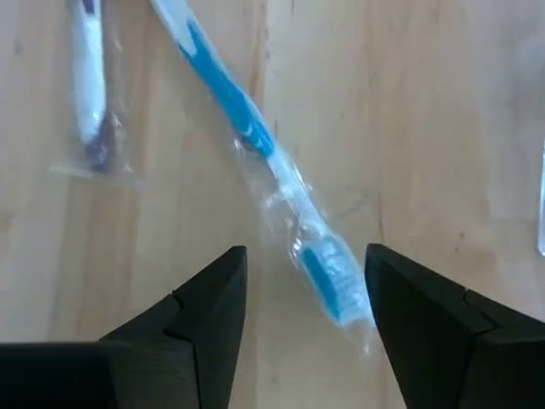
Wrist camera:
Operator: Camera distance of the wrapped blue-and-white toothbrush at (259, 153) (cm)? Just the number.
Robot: 14.1
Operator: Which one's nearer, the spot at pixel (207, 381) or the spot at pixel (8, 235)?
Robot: spot at pixel (207, 381)
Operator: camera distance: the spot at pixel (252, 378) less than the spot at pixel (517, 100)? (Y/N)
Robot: Y.
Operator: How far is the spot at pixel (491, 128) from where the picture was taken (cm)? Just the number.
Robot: 15.1
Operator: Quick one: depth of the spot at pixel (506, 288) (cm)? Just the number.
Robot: 13.5
